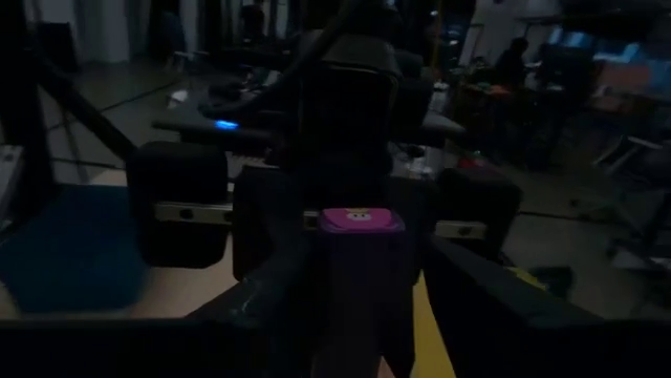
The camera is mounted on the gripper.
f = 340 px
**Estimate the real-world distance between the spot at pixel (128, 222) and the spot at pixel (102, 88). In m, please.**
~4.450 meters

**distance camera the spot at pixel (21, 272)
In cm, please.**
~32.4 centimeters

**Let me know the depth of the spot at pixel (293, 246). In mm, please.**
~95 millimeters

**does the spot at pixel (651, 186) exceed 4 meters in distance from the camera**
No

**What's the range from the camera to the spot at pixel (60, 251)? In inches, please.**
~14.7 inches

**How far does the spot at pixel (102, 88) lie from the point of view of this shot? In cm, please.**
~396.8 centimeters

